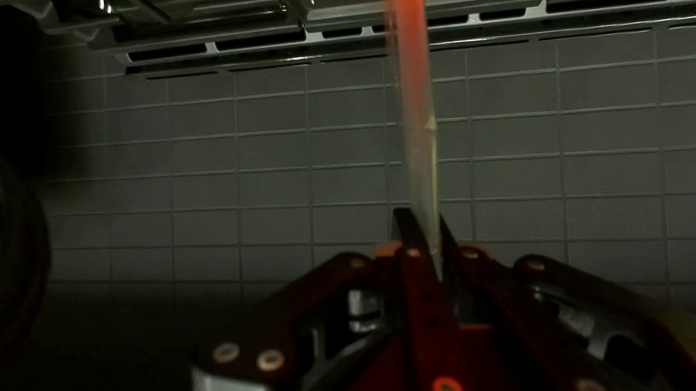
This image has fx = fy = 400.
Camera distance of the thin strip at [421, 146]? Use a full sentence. The range from the camera to the thin strip at [421, 146] is 15 cm.
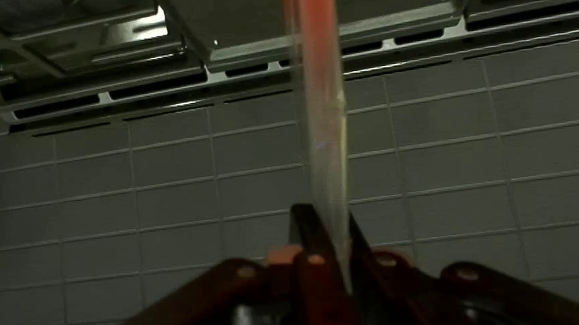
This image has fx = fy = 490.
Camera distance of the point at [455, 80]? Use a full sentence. The range from the camera to the point at [455, 80] is 53 cm.
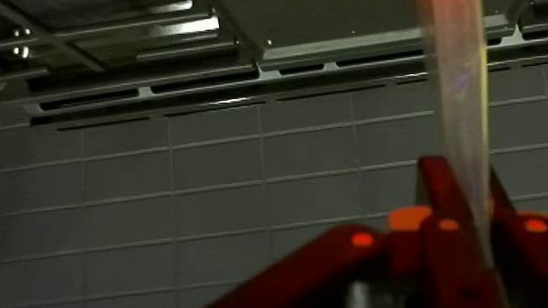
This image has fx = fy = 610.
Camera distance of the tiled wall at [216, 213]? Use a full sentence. The range from the camera to the tiled wall at [216, 213] is 63 cm.
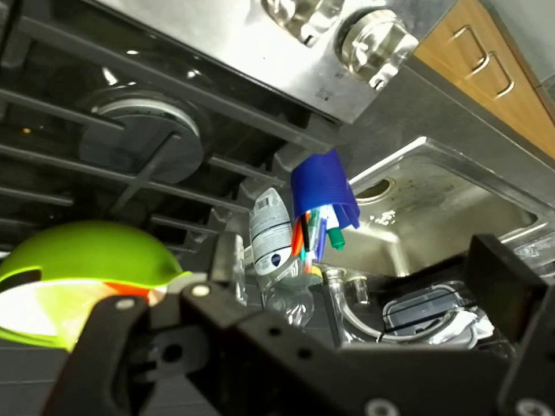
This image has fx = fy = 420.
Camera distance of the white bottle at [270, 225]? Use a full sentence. The range from the camera to the white bottle at [270, 225] is 55 cm.
